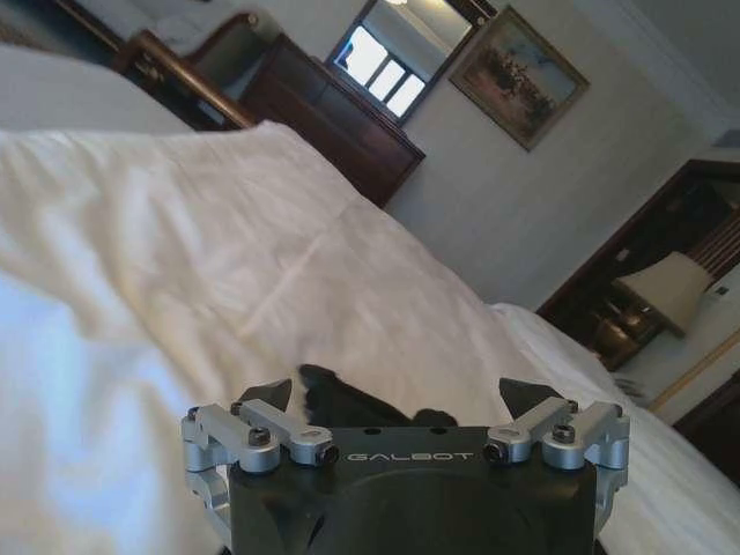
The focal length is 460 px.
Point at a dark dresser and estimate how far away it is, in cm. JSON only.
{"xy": [294, 91], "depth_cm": 281.1}
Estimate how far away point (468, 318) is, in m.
1.074
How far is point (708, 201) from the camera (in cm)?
318.5
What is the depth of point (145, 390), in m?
0.244
